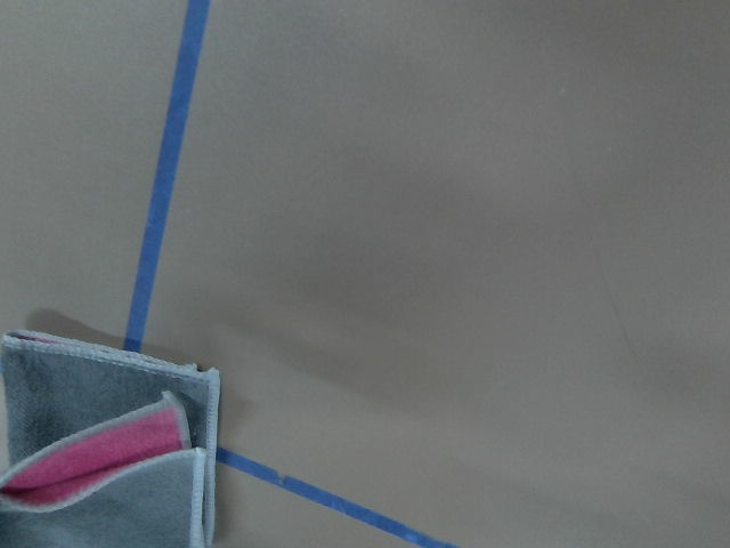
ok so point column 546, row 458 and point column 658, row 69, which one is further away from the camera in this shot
point column 546, row 458
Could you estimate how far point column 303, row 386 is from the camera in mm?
285
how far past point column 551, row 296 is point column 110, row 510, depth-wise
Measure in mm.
59
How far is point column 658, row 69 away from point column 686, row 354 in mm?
130
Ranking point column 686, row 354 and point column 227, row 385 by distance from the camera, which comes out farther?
point column 227, row 385
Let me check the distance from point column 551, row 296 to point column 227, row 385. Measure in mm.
178
